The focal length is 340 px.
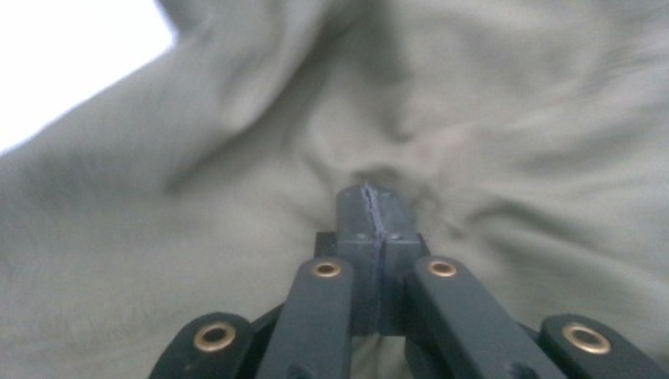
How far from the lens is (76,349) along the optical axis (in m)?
0.121

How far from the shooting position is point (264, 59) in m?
0.174

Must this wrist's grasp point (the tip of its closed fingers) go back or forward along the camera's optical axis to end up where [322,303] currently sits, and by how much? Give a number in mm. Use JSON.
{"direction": "back", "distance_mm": 50}

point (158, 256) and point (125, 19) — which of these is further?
point (125, 19)

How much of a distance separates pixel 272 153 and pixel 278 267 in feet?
0.189

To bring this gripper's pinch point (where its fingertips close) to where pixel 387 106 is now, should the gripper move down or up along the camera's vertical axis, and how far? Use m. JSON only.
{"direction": "up", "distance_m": 0.049}

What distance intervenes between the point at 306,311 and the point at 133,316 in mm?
100

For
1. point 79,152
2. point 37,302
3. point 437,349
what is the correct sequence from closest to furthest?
point 437,349, point 37,302, point 79,152

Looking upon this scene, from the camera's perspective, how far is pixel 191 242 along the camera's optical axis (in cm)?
15.0

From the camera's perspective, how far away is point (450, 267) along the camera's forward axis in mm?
76

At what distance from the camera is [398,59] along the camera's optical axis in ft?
0.584

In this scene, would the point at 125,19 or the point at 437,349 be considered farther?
the point at 125,19

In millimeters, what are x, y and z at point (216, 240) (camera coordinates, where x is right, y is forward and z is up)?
(-52, 151, -23)

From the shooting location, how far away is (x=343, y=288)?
67 millimetres

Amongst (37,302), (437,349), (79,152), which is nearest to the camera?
(437,349)

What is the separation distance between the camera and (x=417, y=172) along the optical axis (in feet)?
0.537

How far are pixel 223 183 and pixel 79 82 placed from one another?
0.286 ft

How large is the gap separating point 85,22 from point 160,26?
3.9cm

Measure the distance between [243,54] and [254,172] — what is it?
6.2 cm

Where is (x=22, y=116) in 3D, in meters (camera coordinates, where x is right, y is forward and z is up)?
(-0.147, 0.161, 0.035)

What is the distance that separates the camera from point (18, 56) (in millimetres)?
172

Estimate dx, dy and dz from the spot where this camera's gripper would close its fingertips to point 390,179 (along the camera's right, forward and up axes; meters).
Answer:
(0.018, 0.051, 0.011)

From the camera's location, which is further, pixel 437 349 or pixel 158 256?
pixel 158 256

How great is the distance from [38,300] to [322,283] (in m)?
0.135

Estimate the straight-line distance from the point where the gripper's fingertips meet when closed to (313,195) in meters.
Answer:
0.052

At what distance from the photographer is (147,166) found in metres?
0.161

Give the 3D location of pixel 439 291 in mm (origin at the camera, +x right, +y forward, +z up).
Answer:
(20, 66, -20)
